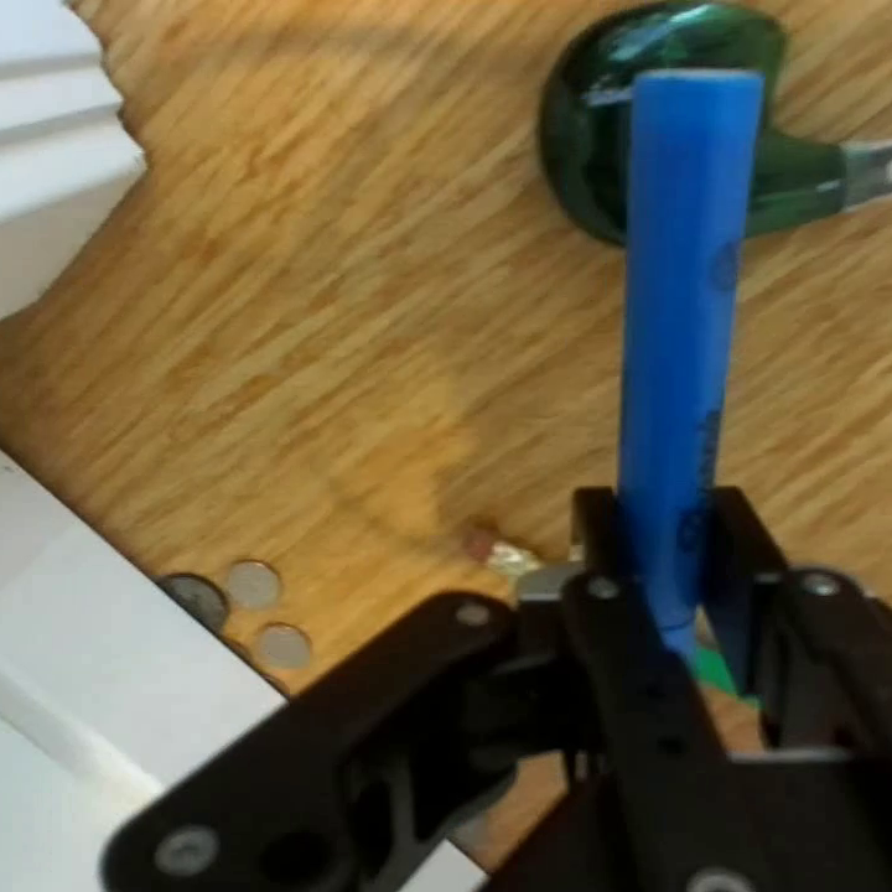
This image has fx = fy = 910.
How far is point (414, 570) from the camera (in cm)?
27.3
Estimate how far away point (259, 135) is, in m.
0.22
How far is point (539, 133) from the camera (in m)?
0.19
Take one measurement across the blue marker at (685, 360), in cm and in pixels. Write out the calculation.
True size ≈ 1.6 cm
Edge pixels: (624, 353), (727, 365)
Size in the image = √((727 - 624)² + (365 - 353)²) = 104 px
